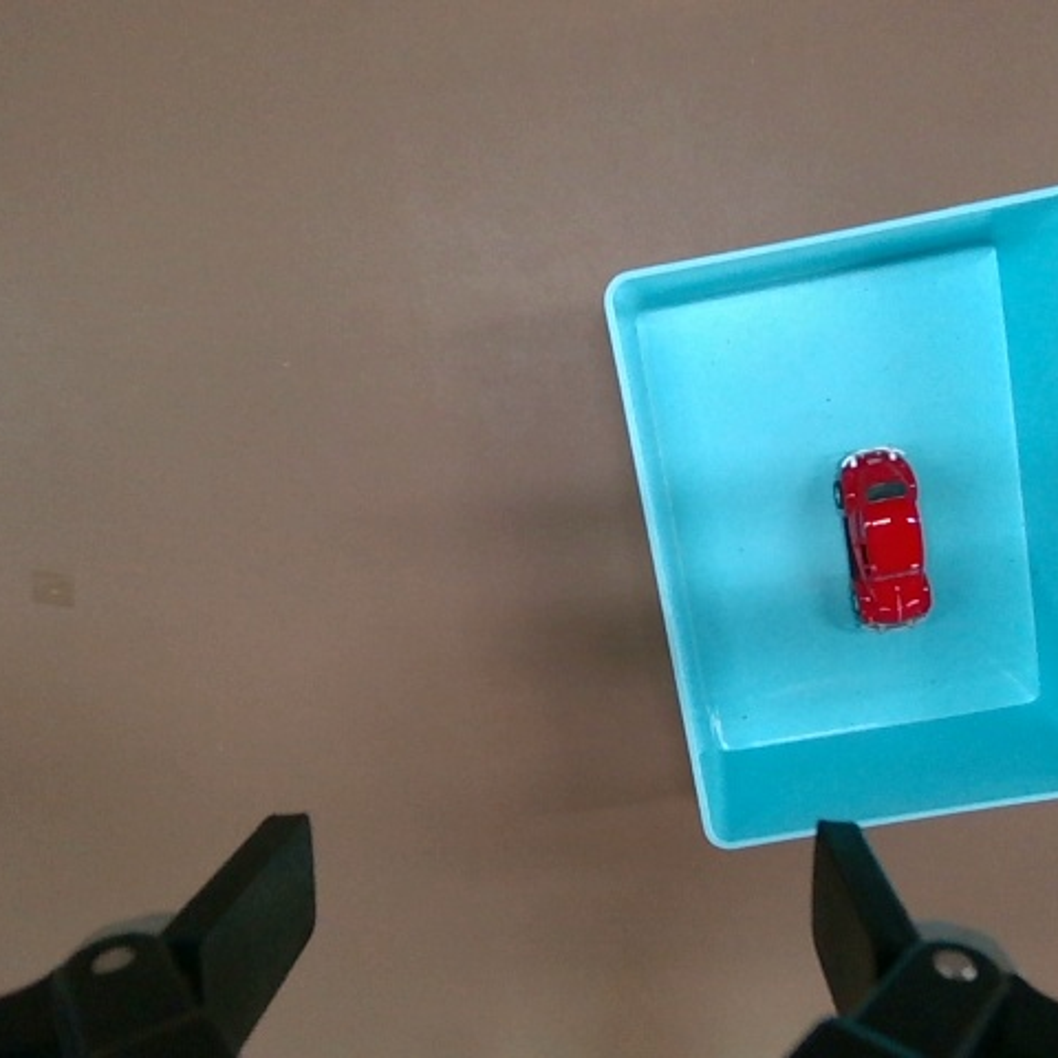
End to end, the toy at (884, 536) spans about 0.107 m.
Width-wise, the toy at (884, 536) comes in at 0.044 m.
